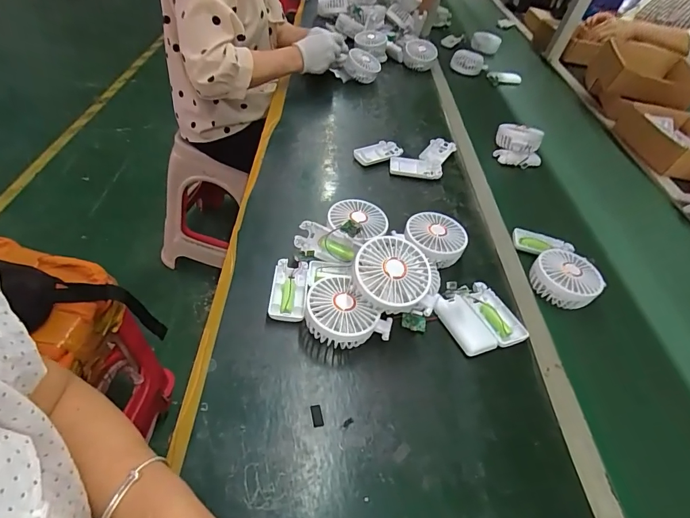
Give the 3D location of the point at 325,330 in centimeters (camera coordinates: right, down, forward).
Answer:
(-2.4, 8.0, 45.0)

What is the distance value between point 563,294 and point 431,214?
0.210 meters

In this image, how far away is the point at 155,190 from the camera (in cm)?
146.6

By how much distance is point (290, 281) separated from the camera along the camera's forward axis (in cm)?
51.7

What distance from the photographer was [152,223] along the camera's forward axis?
151.5 centimetres

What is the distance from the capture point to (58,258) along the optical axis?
641 millimetres

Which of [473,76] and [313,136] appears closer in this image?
[313,136]

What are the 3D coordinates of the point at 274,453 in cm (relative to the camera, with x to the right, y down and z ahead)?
(-7.0, 19.0, 38.5)

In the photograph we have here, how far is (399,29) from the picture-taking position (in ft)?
3.862

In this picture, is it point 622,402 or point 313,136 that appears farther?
point 313,136

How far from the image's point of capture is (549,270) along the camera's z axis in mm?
599

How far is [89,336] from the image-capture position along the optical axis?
1.983ft

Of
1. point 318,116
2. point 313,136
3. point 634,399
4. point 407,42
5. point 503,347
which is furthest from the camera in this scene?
point 407,42

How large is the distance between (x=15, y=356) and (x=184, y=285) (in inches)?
45.81

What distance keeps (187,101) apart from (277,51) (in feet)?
0.863

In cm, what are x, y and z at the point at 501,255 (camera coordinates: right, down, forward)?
(23.8, -0.6, 63.9)

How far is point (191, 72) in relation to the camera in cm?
77.1

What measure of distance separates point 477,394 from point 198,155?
36.69 inches

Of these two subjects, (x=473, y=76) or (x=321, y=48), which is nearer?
(x=321, y=48)

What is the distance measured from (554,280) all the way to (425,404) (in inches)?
10.85

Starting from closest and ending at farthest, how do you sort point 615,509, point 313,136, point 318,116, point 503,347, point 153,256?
point 615,509 < point 503,347 < point 313,136 < point 318,116 < point 153,256

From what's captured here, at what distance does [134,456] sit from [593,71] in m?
1.579

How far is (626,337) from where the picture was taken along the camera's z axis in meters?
0.611
